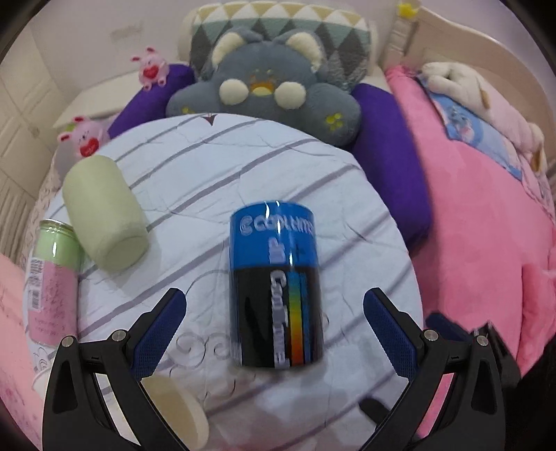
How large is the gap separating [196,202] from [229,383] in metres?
0.176

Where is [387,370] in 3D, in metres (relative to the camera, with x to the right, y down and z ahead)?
(0.107, 0.132, 0.144)

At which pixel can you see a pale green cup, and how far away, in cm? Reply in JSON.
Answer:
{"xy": [104, 212], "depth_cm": 13.8}

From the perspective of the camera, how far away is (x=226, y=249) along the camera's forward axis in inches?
7.50

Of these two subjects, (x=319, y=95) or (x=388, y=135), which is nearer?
(x=388, y=135)

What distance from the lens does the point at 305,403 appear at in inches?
5.41

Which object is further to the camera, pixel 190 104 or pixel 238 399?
pixel 190 104

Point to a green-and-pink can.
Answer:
[52, 278]

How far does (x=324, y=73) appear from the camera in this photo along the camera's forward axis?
1.810ft

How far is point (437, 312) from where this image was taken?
0.120 meters

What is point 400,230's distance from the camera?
0.396m

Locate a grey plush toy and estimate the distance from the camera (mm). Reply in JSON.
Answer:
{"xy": [264, 94], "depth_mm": 574}

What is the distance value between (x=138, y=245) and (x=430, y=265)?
21.23 inches

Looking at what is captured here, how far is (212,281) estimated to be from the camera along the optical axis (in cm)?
17.9

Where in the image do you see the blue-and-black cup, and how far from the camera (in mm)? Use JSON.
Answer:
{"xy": [276, 284], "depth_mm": 121}

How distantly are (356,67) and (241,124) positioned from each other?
2.081ft

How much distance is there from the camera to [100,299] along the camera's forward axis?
164 mm

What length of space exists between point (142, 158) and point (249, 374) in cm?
27.2

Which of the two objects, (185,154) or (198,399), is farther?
(185,154)

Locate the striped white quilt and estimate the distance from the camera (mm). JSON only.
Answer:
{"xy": [243, 156], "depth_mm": 229}

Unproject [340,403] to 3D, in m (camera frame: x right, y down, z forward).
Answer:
(0.060, 0.156, 0.135)

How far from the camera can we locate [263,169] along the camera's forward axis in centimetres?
22.3
